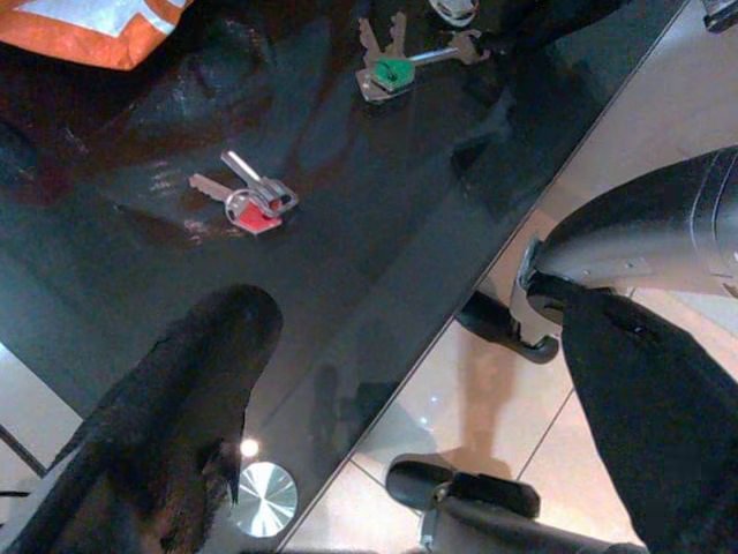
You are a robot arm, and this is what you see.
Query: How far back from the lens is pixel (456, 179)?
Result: 24.0 cm.
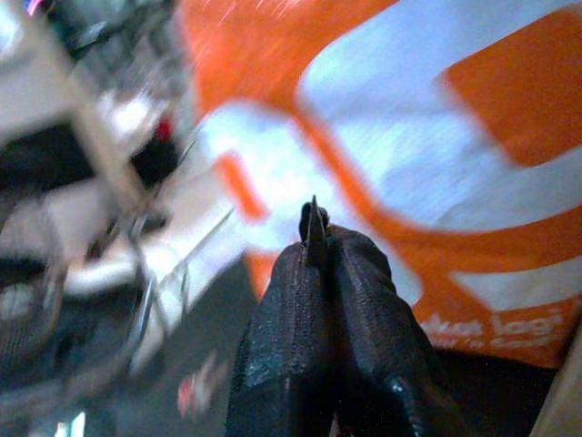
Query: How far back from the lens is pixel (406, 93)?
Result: 16.2 cm.
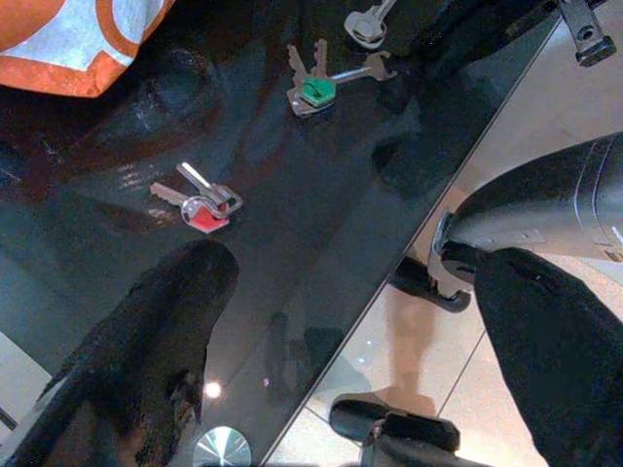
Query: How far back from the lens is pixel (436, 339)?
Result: 77.2 cm.
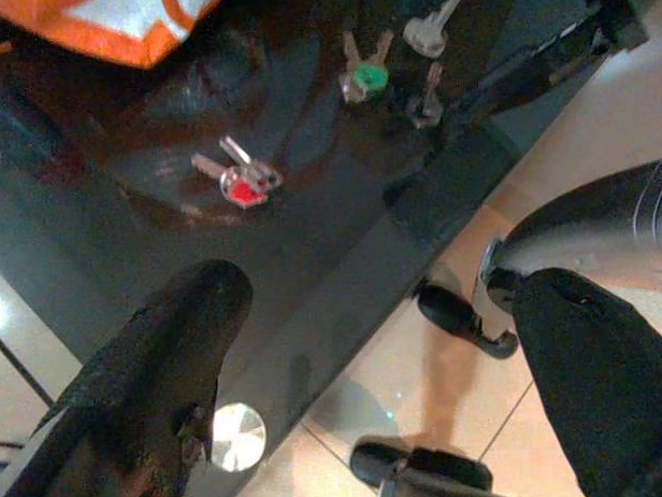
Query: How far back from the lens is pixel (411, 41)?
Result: 27.4 cm.
